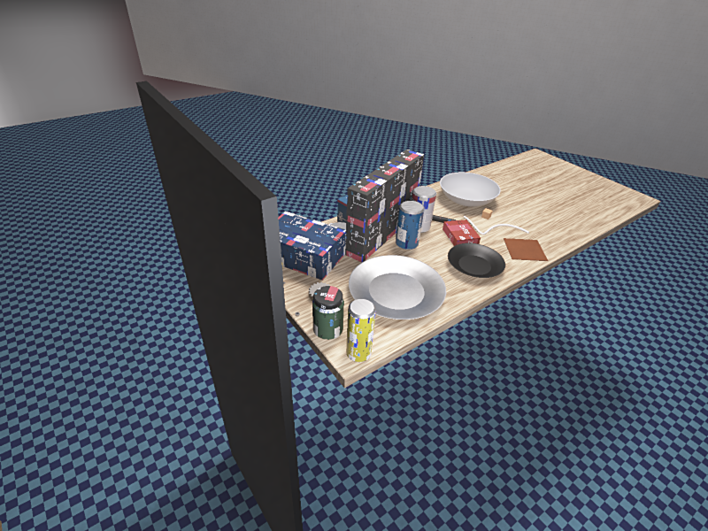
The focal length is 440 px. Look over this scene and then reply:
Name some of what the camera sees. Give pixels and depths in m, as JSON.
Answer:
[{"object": "box", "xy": [310, 245], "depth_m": 1.079}, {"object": "can", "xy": [360, 329], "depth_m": 0.835}, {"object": "plate", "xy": [476, 260], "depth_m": 1.181}, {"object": "jar", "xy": [327, 312], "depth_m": 0.887}]

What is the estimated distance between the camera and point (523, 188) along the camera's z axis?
5.003ft

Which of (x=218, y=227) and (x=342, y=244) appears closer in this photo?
(x=218, y=227)

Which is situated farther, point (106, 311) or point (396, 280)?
point (106, 311)

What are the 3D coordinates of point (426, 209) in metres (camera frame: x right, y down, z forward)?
(0.203, -0.158, 1.230)

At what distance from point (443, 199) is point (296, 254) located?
0.597m

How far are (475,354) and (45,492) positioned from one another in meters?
1.824

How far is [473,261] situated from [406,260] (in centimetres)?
18.5

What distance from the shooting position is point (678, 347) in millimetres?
2226

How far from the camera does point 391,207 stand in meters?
1.179

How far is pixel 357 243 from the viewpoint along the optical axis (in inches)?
44.65

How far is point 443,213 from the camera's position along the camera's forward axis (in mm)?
1373

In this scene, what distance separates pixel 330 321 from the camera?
90.3 cm

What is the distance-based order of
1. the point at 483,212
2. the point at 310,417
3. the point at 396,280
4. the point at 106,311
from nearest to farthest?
the point at 396,280 < the point at 483,212 < the point at 310,417 < the point at 106,311

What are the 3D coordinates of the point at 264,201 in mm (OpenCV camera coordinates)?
(-105, -75, 514)

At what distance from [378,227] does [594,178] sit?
964 millimetres

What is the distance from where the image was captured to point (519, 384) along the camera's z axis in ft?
6.579

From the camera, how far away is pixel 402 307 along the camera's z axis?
3.366 ft
